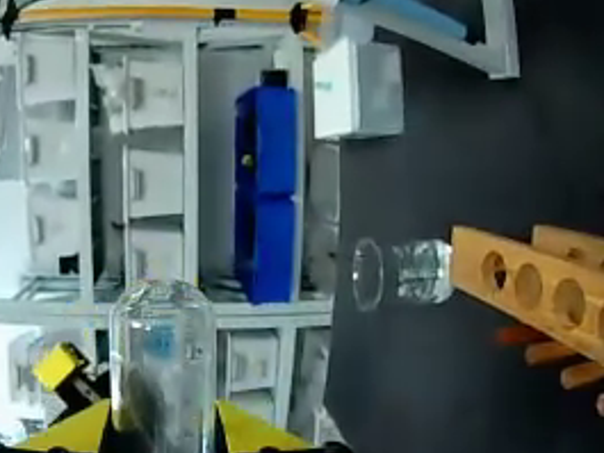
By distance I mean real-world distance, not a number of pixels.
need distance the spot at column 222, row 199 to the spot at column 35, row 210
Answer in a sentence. The estimated distance from the spot at column 35, row 210 to the spot at column 222, row 199 is 94 centimeters.
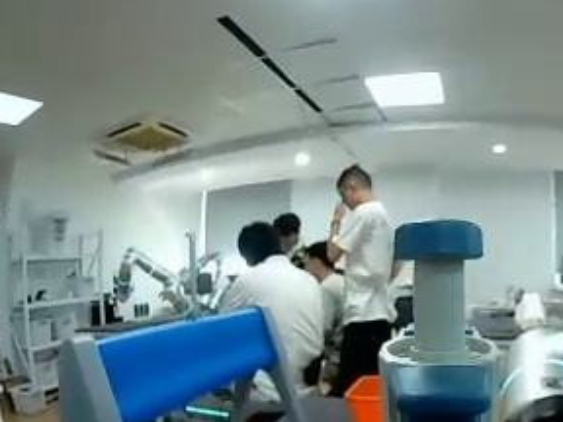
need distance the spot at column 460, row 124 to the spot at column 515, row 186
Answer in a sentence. The estimated distance from the spot at column 515, row 186 to the spot at column 460, row 124 is 185 centimeters.
